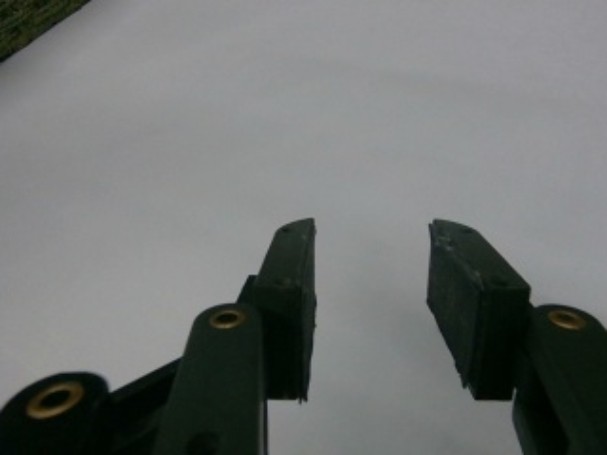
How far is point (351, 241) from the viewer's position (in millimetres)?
193

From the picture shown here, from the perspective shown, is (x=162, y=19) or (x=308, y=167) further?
(x=162, y=19)

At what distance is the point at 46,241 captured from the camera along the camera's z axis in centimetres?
24.0

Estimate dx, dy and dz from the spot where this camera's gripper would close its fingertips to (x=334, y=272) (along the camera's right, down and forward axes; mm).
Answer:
(-4, 12, 75)

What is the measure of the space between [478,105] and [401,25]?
0.317 feet

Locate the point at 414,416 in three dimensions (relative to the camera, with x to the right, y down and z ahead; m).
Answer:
(0.040, 0.068, 0.146)

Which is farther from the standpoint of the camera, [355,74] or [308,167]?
[355,74]

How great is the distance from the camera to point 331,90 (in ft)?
0.85

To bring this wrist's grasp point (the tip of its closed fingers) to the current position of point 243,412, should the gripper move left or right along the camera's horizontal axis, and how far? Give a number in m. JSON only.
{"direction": "left", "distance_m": 0.026}

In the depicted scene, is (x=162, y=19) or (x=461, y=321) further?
(x=162, y=19)

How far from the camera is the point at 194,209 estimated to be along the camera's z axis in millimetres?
228

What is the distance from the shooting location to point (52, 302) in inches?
8.45

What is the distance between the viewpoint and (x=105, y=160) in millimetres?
269

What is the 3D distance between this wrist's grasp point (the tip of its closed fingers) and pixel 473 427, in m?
0.08

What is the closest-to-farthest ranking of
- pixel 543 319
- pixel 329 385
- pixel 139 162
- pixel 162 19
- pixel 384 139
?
pixel 543 319 → pixel 329 385 → pixel 384 139 → pixel 139 162 → pixel 162 19

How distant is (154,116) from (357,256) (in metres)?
0.18

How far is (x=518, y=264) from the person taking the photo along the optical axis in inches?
6.59

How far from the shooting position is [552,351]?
0.06 m

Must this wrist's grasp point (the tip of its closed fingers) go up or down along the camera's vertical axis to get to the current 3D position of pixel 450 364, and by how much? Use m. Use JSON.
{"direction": "down", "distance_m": 0.044}

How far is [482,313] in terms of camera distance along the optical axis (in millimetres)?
71

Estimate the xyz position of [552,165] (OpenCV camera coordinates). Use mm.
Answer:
(121, -30, 190)

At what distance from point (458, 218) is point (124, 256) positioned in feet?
0.55

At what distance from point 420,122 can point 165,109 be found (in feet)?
0.56

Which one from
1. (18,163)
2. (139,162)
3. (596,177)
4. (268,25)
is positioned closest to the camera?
(596,177)

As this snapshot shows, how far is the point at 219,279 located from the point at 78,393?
0.14m

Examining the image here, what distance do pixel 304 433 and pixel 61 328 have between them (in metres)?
0.13

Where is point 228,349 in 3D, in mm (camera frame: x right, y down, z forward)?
(-11, 19, 65)
